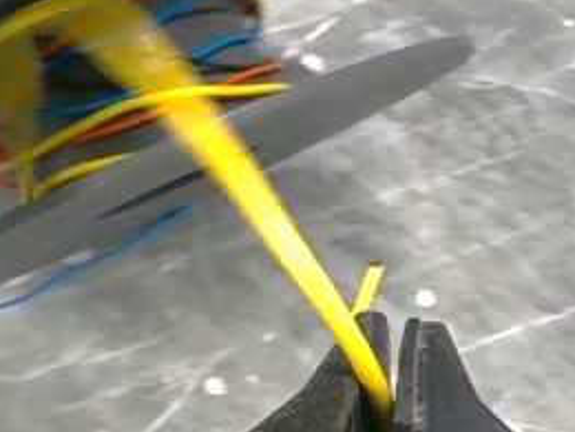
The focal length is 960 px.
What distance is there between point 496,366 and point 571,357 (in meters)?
0.035

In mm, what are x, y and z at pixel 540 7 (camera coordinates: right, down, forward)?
(118, -96, 433)

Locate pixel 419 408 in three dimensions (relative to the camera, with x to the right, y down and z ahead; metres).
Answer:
(0.014, 0.020, 0.100)

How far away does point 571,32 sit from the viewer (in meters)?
0.433

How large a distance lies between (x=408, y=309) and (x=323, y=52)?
0.383 feet

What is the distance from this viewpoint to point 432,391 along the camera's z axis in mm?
105

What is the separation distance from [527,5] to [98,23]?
0.814 feet

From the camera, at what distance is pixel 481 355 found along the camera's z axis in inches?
16.13

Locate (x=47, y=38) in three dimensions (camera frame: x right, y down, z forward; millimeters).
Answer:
(-56, -43, 243)

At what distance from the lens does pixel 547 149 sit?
42.5cm

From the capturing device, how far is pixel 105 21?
247 mm

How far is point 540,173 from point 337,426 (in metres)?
0.348

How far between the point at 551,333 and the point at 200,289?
154 mm

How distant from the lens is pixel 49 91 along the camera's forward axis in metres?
0.263

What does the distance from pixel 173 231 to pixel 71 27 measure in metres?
0.169

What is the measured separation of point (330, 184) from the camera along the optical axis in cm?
41.3

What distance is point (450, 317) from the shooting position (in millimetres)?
410

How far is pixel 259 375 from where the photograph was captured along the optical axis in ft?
1.313
